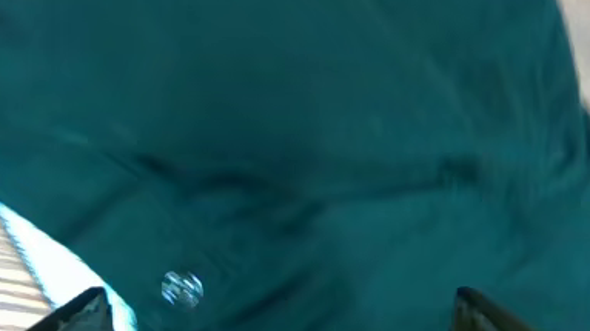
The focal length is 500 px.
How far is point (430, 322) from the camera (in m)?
0.305
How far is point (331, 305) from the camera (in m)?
0.269
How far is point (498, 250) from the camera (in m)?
0.333
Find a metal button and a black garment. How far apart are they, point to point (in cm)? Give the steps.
Metal button: pixel (181, 285), depth ~ 22.6 cm
Black garment: pixel (262, 105), depth ~ 23.5 cm
Offset across the image ~ 9.0 cm
Depth offset = 23.5 - 22.6 = 0.9 cm
Total distance = sqrt(offset across the image**2 + depth offset**2) = sqrt(9.0**2 + 0.9**2) = 9.0 cm
